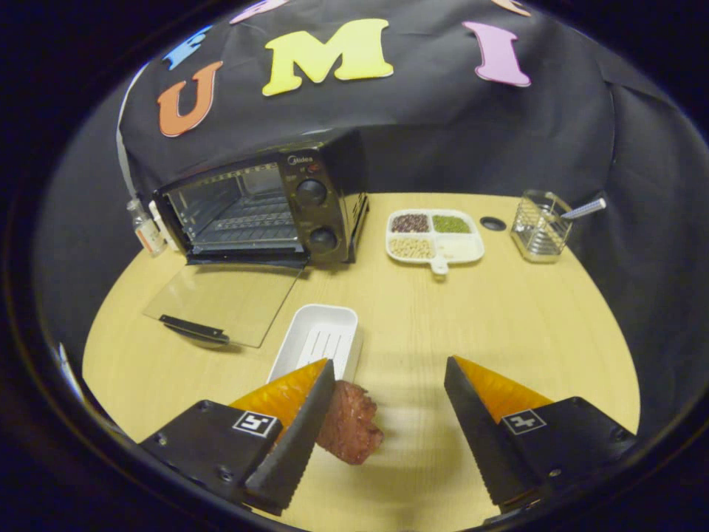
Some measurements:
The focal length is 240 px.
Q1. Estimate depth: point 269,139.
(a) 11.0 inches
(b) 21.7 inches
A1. b

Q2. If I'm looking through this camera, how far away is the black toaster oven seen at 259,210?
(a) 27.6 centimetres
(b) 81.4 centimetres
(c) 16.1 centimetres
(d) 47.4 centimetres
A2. d

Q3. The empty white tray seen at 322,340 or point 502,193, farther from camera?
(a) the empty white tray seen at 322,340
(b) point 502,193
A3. b

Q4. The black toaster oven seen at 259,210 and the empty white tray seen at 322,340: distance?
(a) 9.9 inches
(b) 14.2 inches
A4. b

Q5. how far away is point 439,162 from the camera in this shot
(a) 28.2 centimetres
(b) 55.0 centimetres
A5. b

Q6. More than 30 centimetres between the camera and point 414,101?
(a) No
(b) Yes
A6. b

